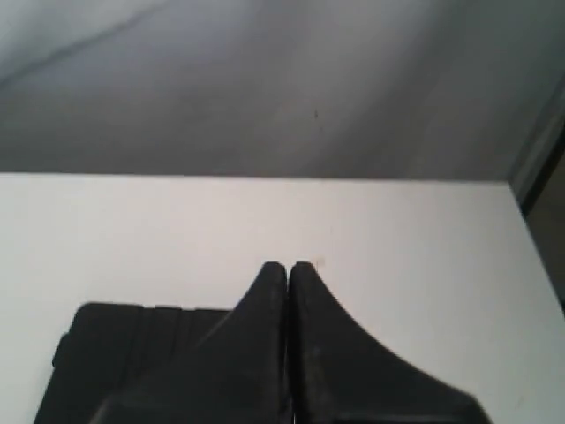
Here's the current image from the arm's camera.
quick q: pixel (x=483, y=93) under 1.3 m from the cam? yes
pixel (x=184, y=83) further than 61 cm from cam yes
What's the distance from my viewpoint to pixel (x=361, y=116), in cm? 89.9 cm
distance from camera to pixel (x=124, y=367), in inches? 15.3 in
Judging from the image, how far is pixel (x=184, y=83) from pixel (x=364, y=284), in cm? 52.8 cm
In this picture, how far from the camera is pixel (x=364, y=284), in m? 0.514 m
